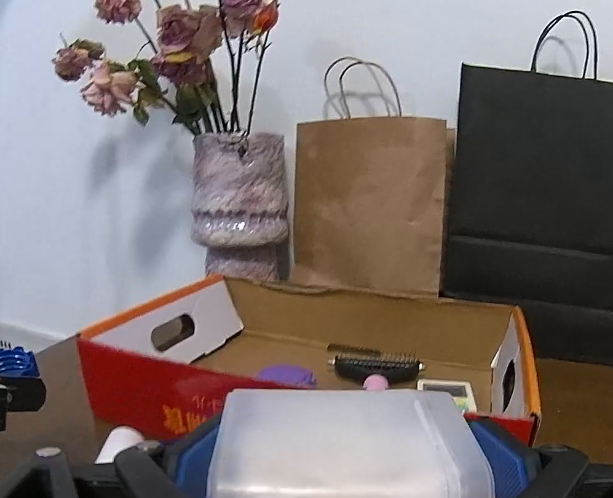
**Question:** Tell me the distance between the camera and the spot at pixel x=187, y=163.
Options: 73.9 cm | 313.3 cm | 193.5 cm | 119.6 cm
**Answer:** 73.9 cm

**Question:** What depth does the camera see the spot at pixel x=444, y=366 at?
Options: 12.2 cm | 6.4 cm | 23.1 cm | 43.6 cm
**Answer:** 43.6 cm

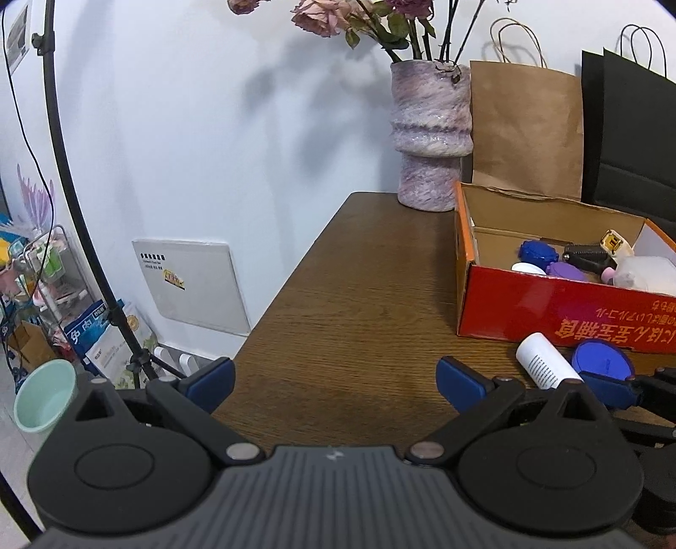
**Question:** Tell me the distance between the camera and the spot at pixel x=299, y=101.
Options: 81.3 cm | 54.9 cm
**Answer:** 54.9 cm

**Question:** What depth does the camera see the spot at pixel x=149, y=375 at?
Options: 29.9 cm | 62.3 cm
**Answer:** 62.3 cm

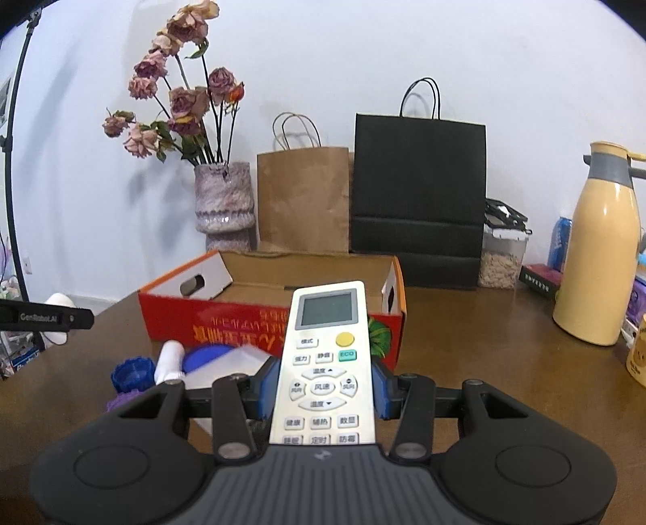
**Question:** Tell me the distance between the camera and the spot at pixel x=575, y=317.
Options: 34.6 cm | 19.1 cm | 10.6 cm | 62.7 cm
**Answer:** 34.6 cm

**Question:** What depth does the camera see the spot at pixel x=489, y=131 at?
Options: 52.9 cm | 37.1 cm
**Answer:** 52.9 cm

